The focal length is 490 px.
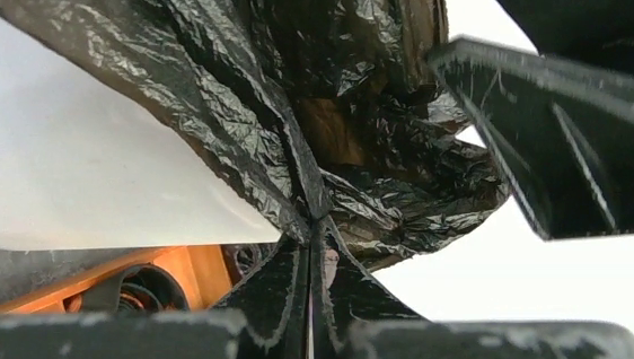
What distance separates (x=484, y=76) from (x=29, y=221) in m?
0.23

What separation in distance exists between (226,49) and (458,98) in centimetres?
7.4

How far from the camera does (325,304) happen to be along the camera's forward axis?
8.1cm

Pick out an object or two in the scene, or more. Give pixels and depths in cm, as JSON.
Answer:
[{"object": "bin wall", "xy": [45, 172], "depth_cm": 20.5}, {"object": "bag", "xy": [203, 59], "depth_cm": 11.2}]

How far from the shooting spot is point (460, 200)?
181mm

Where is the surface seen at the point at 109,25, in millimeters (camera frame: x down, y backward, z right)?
(-32, -100, -43)

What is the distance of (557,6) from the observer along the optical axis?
18.0cm

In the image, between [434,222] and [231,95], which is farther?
[434,222]

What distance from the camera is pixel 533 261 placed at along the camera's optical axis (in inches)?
28.06

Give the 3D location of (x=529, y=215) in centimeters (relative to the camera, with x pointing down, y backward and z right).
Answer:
(1.2, -16.7, 7.3)

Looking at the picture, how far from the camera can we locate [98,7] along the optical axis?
0.10 meters

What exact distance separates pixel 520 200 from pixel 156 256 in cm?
34.4

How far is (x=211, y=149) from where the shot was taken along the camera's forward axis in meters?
0.11

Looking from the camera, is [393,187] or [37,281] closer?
[393,187]

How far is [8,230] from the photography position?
0.885 ft

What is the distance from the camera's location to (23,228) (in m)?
0.26

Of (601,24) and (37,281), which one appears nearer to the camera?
(601,24)
